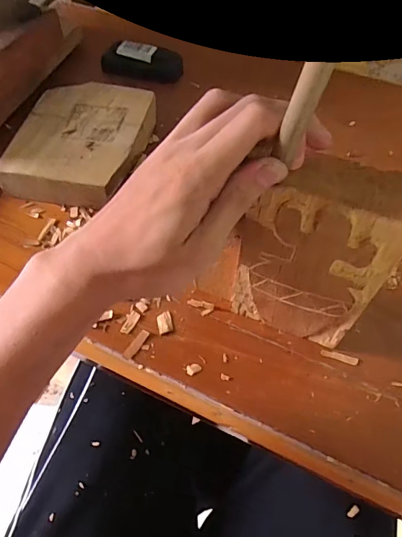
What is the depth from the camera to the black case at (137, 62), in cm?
56.3
